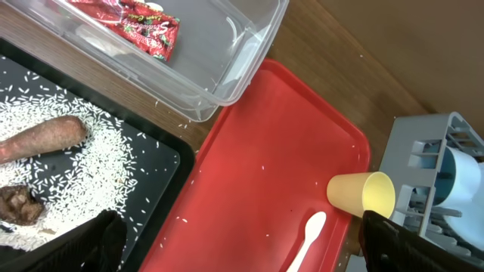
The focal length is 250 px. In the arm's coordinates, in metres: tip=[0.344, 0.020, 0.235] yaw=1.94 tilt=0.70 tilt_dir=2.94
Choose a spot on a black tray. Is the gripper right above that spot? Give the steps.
Black tray: at (159, 186)
Spot straight below the gripper: (161, 182)
Gap right in the image: about -0.003 m
Gap up in the image: about -0.004 m
Image right, in the arm's axes = (cos(yaw), sin(yaw)) = (cos(1.94), sin(1.94)) = (-0.361, 0.933)
Image up, in the arm's axes = (-sin(yaw), cos(yaw)) = (-0.933, -0.361)
Move = gap right * image right + gap up * image up = -0.003 * (-0.361, 0.933) + (-0.004) * (-0.933, -0.361) = (0.005, -0.001) m
Goal = tip + move = (0.344, 0.020) + (0.005, -0.001) = (0.349, 0.019) m
Length of the move = sqrt(0.005^2 + (-0.001)^2) = 0.005 m
Lined up (within 0.02 m)? 0.005 < 0.02, so yes
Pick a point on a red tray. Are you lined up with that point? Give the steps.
Red tray: at (283, 143)
Spot straight below the gripper: (161, 182)
Gap right in the image: about 0.187 m
Gap up in the image: about 0.061 m
Image right, in the arm's axes = (cos(yaw), sin(yaw)) = (cos(1.94), sin(1.94)) = (-0.361, 0.933)
Image up, in the arm's axes = (-sin(yaw), cos(yaw)) = (-0.933, -0.361)
Move = gap right * image right + gap up * image up = 0.187 * (-0.361, 0.933) + 0.061 * (-0.933, -0.361) = (-0.124, 0.152) m
Goal = tip + move = (0.344, 0.020) + (-0.124, 0.152) = (0.220, 0.172) m
Length of the move = sqrt((-0.124)^2 + 0.152^2) = 0.196 m
Lined up (within 0.02 m)? 0.196 >= 0.02, so no
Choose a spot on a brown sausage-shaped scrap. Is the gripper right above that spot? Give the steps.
Brown sausage-shaped scrap: at (61, 132)
Spot straight below the gripper: (161, 182)
Gap right in the image: about -0.106 m
Gap up in the image: about 0.054 m
Image right, in the arm's axes = (cos(yaw), sin(yaw)) = (cos(1.94), sin(1.94)) = (-0.361, 0.933)
Image up, in the arm's axes = (-sin(yaw), cos(yaw)) = (-0.933, -0.361)
Move = gap right * image right + gap up * image up = -0.106 * (-0.361, 0.933) + 0.054 * (-0.933, -0.361) = (-0.012, -0.118) m
Goal = tip + move = (0.344, 0.020) + (-0.012, -0.118) = (0.332, -0.098) m
Length of the move = sqrt((-0.012)^2 + (-0.118)^2) = 0.119 m
Lined up (within 0.02 m)? 0.119 >= 0.02, so no
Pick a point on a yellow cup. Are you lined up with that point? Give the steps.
Yellow cup: at (360, 192)
Spot straight below the gripper: (161, 182)
Gap right in the image: about 0.272 m
Gap up in the image: about -0.013 m
Image right, in the arm's axes = (cos(yaw), sin(yaw)) = (cos(1.94), sin(1.94)) = (-0.361, 0.933)
Image up, in the arm's axes = (-sin(yaw), cos(yaw)) = (-0.933, -0.361)
Move = gap right * image right + gap up * image up = 0.272 * (-0.361, 0.933) + (-0.013) * (-0.933, -0.361) = (-0.086, 0.258) m
Goal = tip + move = (0.344, 0.020) + (-0.086, 0.258) = (0.258, 0.278) m
Length of the move = sqrt((-0.086)^2 + 0.258^2) = 0.272 m
Lined up (within 0.02 m)? 0.272 >= 0.02, so no
